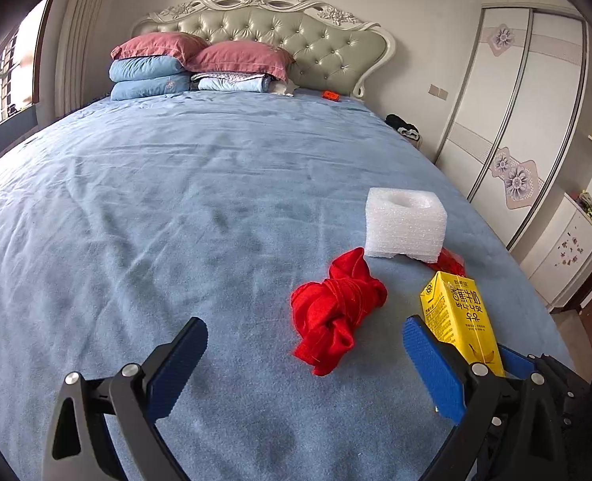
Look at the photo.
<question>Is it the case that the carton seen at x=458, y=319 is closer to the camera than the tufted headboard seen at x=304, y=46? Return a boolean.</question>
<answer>true</answer>
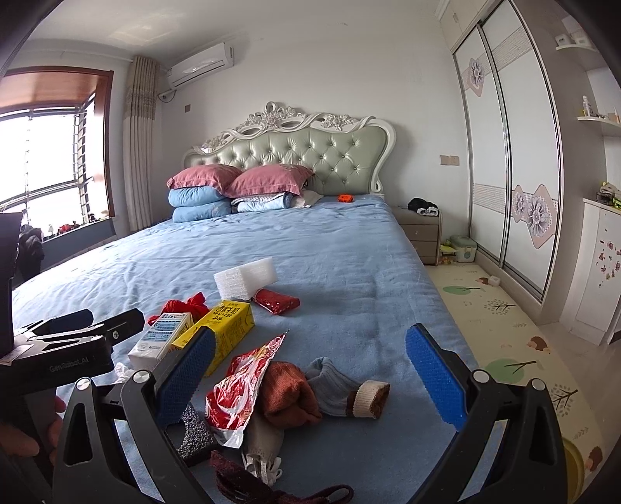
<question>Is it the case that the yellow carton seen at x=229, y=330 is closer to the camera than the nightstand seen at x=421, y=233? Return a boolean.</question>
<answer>true</answer>
